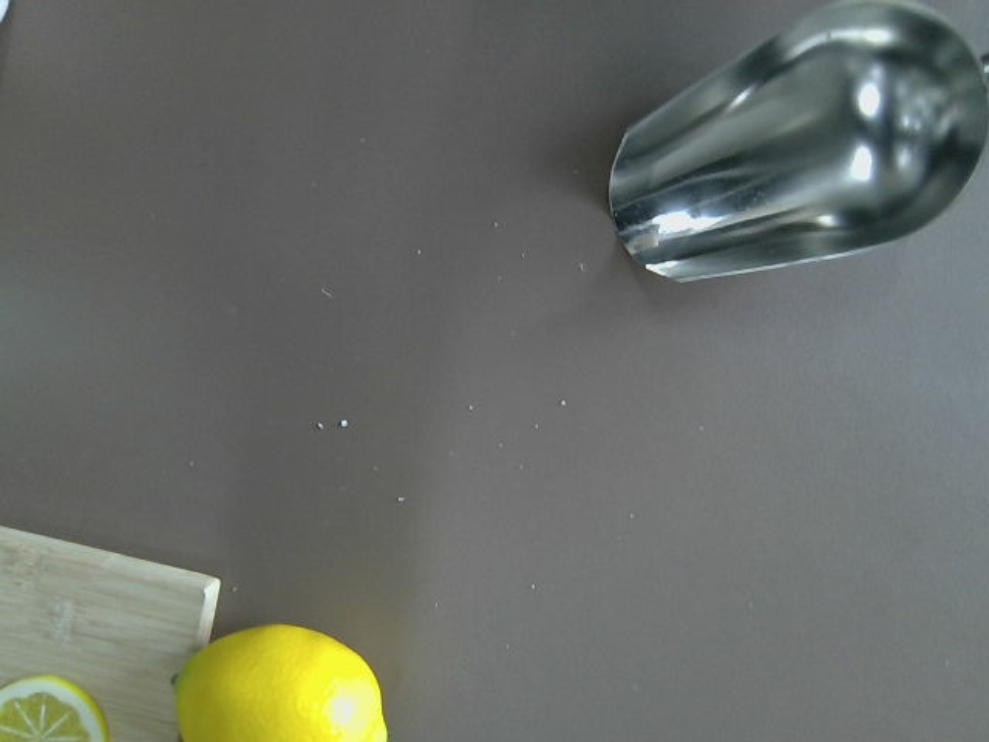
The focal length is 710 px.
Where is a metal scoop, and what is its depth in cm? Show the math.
Position in the image: (832, 139)
Endpoints: (747, 54), (865, 247)
Apparent size = √((865 - 747)² + (247 - 54)²) = 226 px
Real size ≈ 9.4 cm
Distance = focal length · real size / apparent size = 710 · 9.4 / 226 = 29.5 cm
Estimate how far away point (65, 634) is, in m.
0.33
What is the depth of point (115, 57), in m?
0.33
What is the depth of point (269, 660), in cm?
29.4
